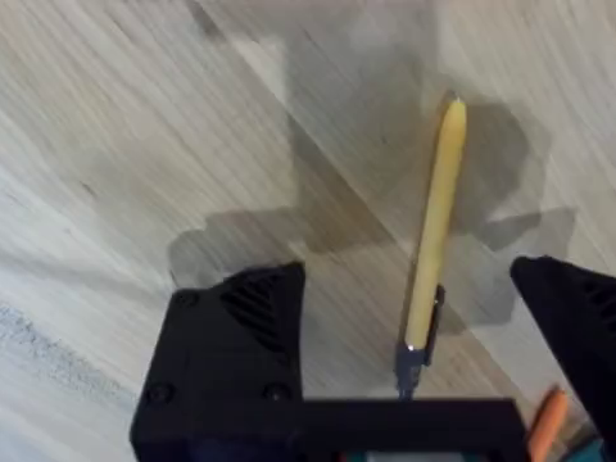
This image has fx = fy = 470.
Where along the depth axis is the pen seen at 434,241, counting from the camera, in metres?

0.205m

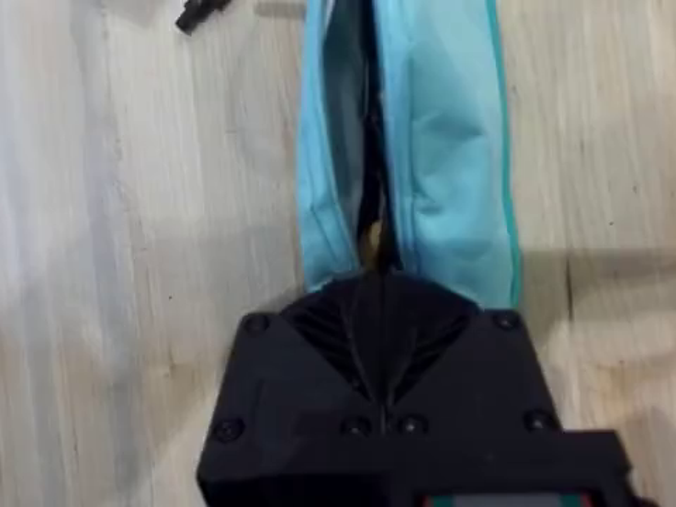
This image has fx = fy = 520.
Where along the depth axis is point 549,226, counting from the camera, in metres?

0.243m

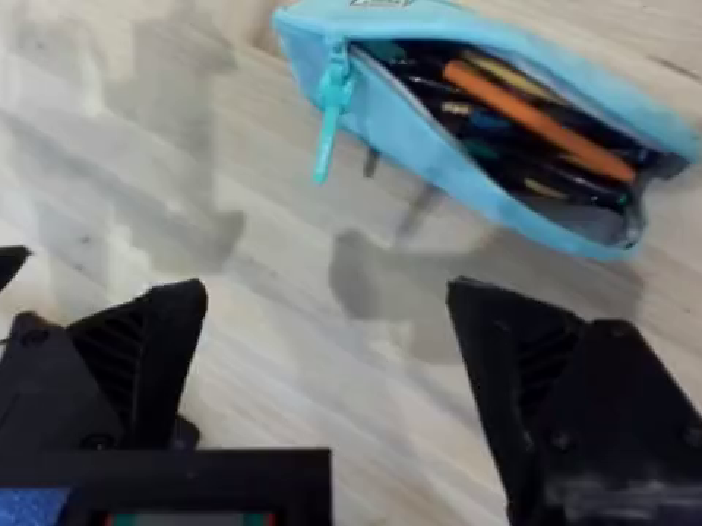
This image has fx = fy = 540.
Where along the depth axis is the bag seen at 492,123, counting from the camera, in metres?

0.299m

